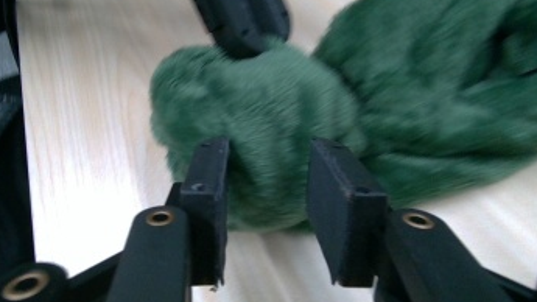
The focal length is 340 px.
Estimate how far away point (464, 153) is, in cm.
14.7
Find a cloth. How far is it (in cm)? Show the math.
Location: (435, 94)
Opposite edges: (345, 8), (417, 199)
Span in the image = √((417 − 345)² + (199 − 8)²) = 204 px
Real span ≈ 9.2 cm
Depth = focal length × real span ÷ span in the image = 340 × 9.2 ÷ 204 = 15.3 cm
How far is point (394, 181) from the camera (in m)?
0.148
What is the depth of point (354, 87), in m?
0.152
